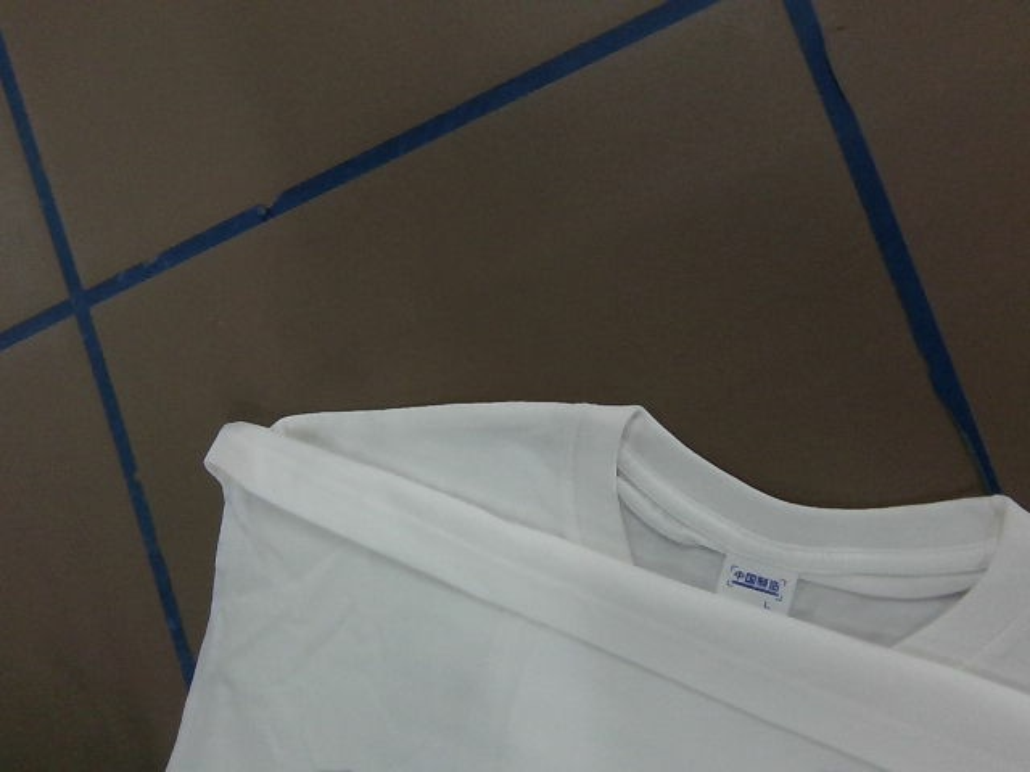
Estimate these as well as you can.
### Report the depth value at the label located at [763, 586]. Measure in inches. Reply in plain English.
From the viewpoint of this photo, the label located at [763, 586] is 12.4 in away.

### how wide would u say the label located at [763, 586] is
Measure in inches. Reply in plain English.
In reality, the label located at [763, 586] is 0.7 in wide.

